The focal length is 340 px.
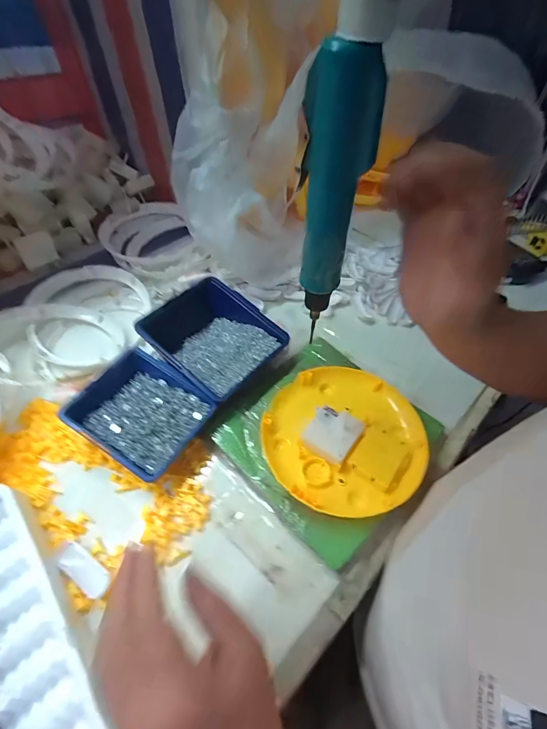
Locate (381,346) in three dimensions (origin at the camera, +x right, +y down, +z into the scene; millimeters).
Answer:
(169, -29, 539)

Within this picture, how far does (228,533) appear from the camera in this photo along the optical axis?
1.211 ft

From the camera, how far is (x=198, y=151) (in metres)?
0.476

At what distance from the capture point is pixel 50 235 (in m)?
0.612

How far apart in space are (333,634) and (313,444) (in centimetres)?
17.5

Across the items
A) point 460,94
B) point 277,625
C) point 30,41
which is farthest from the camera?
point 30,41

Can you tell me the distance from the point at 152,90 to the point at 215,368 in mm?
497

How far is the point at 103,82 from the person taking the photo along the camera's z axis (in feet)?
2.165

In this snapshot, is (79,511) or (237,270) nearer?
(79,511)

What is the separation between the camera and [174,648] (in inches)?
7.98

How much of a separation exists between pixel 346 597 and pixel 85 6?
94.4cm

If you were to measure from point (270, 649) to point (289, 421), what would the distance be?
0.724ft

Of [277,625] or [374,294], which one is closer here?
[277,625]

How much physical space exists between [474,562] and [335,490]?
13.8cm

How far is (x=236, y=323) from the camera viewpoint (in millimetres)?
522

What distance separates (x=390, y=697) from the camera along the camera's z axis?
0.310 m

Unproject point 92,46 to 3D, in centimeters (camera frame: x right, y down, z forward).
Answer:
(-32.5, -57.3, 62.0)

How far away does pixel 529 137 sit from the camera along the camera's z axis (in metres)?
0.663

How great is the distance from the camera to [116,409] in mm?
422

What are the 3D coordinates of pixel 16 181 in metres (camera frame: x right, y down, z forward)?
(-0.394, -0.281, 0.529)

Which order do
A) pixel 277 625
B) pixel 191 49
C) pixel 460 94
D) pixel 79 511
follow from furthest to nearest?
pixel 460 94, pixel 191 49, pixel 79 511, pixel 277 625

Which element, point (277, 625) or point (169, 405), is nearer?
point (277, 625)

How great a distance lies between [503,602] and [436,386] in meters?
0.301
